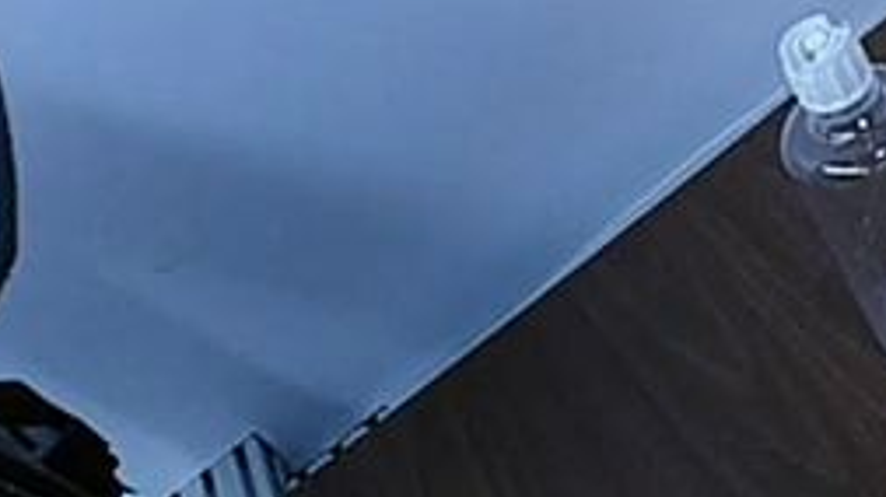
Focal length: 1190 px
[request] Which of the bottle located at x=866, y=152 or the white cap located at x=821, y=50 would be the wrong answer to 'which is bigger in real life?'
a) the white cap
b) the bottle
[reply] a) the white cap
[request] If the bottle located at x=866, y=152 were tagged 'small' and the white cap located at x=821, y=50 tagged 'large', would the tags be wrong?
a) no
b) yes
[reply] b) yes
[request] Gust hitting the white cap located at x=821, y=50 on its outward-facing side: would it move left or right in the photo?
a) left
b) right
[reply] a) left
[request] In a left-to-right mirrored copy of this picture, which half holds the bottle located at x=866, y=152: left or right?
a) left
b) right
[reply] a) left
